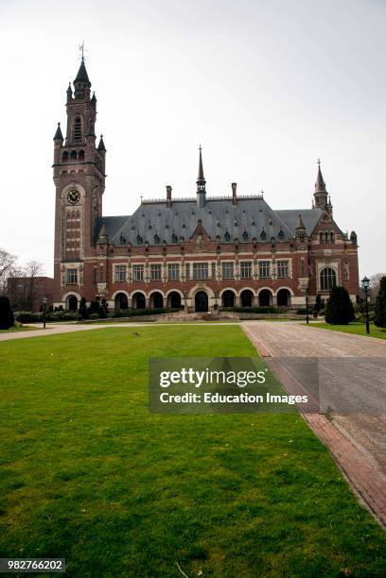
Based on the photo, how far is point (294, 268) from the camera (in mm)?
65312

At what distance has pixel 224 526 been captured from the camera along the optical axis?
393 centimetres

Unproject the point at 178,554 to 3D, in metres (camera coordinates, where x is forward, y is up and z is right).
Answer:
(3.57, -2.29, -0.13)

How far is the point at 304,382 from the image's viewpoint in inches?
411

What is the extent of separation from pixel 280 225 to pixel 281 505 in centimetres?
6661

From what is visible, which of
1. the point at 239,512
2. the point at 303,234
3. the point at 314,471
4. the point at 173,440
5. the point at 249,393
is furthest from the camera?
the point at 303,234

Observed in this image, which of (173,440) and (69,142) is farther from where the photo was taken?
(69,142)

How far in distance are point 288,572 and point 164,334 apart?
22.8m

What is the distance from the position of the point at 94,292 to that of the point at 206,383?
202 feet

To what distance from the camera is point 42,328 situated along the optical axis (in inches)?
1583

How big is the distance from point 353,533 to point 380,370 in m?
9.64

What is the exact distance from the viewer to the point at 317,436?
6.36 m

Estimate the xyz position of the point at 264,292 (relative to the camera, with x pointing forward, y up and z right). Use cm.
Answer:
(6719, -53, 1154)

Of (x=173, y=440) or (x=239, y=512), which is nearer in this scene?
(x=239, y=512)

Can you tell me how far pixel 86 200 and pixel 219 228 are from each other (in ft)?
74.4

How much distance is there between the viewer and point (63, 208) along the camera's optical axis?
7012cm

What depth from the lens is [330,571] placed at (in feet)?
11.0

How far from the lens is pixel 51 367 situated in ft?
42.1

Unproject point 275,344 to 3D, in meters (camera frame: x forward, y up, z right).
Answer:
(19.75, -2.63, 3.93)

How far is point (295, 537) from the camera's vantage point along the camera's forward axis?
3766 mm

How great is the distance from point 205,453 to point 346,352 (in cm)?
1253

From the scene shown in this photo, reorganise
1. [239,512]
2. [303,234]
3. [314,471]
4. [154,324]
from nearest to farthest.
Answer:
[239,512] < [314,471] < [154,324] < [303,234]

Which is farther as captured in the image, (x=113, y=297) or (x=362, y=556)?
(x=113, y=297)
